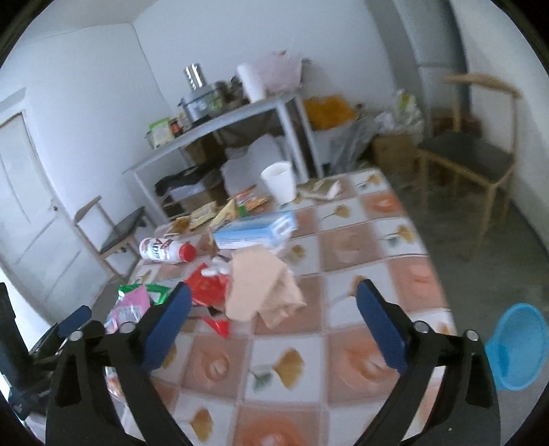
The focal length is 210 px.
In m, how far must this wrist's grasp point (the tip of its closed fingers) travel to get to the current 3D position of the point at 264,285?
0.12

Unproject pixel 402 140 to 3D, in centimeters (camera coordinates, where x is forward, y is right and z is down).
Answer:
(115.4, 88.5, -58.1)

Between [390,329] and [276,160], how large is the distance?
5.042 ft

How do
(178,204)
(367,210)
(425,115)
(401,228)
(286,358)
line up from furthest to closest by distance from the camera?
(178,204), (425,115), (367,210), (401,228), (286,358)

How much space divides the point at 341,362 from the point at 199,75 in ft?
4.29

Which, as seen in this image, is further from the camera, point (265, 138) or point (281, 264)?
point (265, 138)

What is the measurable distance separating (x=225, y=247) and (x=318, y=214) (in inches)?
8.05

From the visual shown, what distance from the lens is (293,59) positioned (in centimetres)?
71.9

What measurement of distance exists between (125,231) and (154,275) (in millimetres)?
946

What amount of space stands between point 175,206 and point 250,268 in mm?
1963

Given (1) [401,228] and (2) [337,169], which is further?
(2) [337,169]

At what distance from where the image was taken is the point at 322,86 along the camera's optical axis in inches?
66.02

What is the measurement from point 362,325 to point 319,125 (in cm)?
166.0

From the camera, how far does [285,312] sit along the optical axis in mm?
279

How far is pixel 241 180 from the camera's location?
1.51 meters

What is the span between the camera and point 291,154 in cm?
152.2

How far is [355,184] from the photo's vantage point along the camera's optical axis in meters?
0.48

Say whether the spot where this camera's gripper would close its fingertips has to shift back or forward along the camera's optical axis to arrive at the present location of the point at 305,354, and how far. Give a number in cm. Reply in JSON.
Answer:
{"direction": "forward", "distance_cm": 8.9}

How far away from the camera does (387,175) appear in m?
1.33

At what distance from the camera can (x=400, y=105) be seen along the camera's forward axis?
1.35m

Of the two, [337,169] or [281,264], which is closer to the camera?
[281,264]

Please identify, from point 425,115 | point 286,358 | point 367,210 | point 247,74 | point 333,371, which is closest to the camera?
point 333,371

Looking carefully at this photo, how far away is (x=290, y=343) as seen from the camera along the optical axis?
0.24 meters

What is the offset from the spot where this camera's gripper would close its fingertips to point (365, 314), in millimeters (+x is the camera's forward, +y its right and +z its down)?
(-33, 48, 10)

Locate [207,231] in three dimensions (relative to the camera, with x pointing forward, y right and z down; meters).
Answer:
(0.558, -0.178, 0.013)

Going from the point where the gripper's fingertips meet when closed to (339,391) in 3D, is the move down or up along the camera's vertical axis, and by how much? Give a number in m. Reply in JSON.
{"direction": "down", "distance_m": 0.140}

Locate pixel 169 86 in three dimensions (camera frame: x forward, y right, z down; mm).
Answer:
(1953, -1263, -1719)
